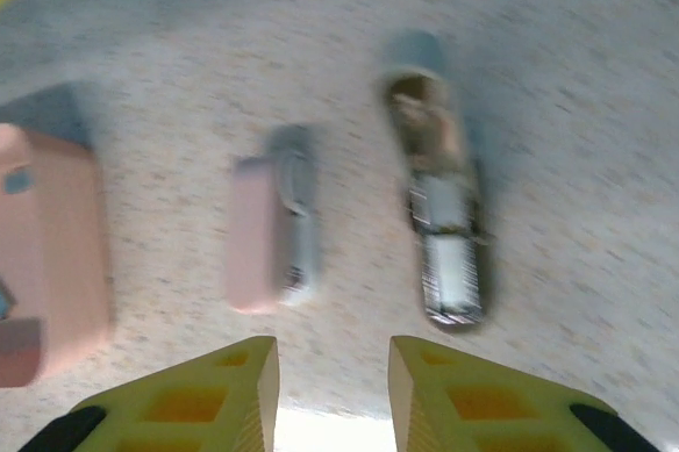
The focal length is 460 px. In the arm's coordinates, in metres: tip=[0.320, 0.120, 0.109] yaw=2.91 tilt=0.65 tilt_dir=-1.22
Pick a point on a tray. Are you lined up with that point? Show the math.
Tray: at (62, 243)
Spot straight below the gripper: (419, 294)
Error right in the picture ≈ -0.172 m
Error up in the picture ≈ 0.019 m
Picture right, in the arm's axes = (cos(yaw), sin(yaw)) = (cos(2.91), sin(2.91)) = (-0.973, 0.230)
Picture up, in the arm's axes = (-sin(yaw), cos(yaw)) = (-0.230, -0.973)
Move = error right * picture right + error up * picture up = -0.172 * (-0.973, 0.230) + 0.019 * (-0.230, -0.973) = (0.163, -0.058) m
New position = tip + move = (0.320, 0.120) + (0.163, -0.058) = (0.483, 0.062) m
Length of the move = sqrt(0.163^2 + (-0.058)^2) = 0.173 m
Lined up (within 0.02 m)? 0.173 >= 0.02, so no
